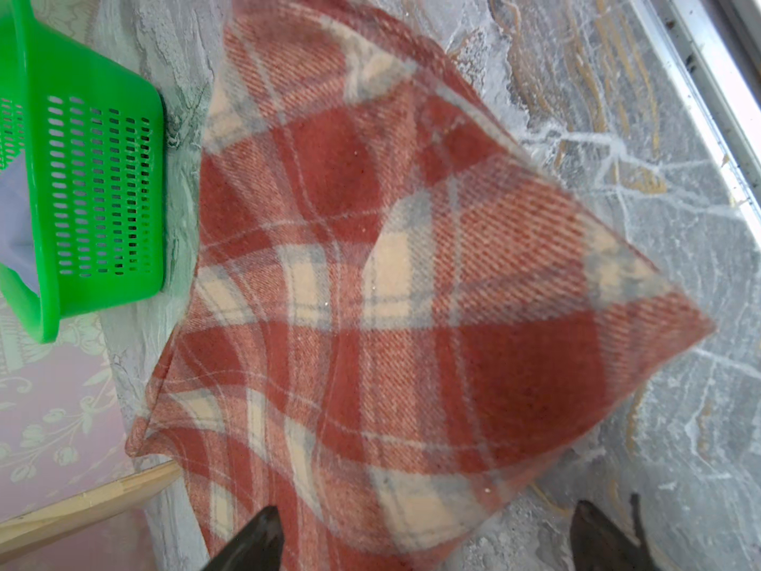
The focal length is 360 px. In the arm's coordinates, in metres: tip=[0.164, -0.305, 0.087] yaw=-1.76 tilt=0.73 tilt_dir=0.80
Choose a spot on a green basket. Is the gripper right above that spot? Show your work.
Green basket: pixel (59, 103)
Spot straight below the gripper: (479, 475)
Offset right in the picture: about -0.343 m
Offset up in the picture: about 0.184 m
Picture right, in the arm's axes = (cos(yaw), sin(yaw)) = (cos(-1.76), sin(-1.76)) = (-0.188, -0.982)
Picture up, in the arm's axes = (-sin(yaw), cos(yaw)) = (0.982, -0.188)
Move = offset right * picture right + offset up * picture up = -0.343 * (-0.188, -0.982) + 0.184 * (0.982, -0.188) = (0.245, 0.302) m
Goal = tip + move = (0.164, -0.305) + (0.245, 0.302) = (0.409, -0.003) m
Length of the move = sqrt(0.245^2 + 0.302^2) = 0.389 m
Lined up (within 0.02 m)? 0.389 >= 0.02, so no
